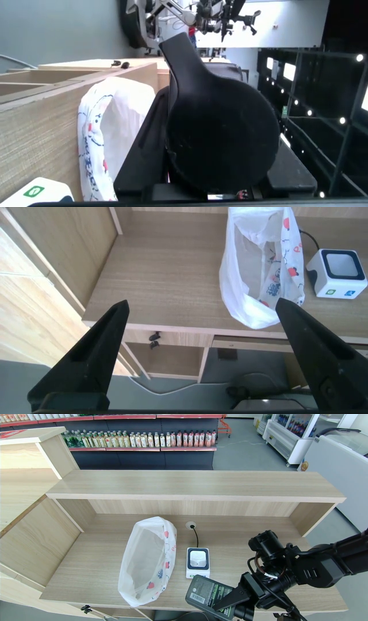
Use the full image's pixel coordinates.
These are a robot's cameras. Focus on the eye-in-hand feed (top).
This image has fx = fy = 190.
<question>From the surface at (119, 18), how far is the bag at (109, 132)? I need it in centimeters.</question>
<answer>Around 162.7 centimeters.</answer>
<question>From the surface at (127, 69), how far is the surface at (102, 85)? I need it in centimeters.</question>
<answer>Around 21.2 centimeters.</answer>
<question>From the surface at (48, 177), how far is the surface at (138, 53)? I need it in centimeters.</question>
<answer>Around 205.1 centimeters.</answer>
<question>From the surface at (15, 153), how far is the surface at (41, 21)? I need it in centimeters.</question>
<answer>Around 109.3 centimeters.</answer>
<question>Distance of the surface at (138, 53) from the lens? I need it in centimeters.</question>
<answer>Around 219.4 centimeters.</answer>
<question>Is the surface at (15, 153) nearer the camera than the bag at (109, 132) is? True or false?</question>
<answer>True.</answer>
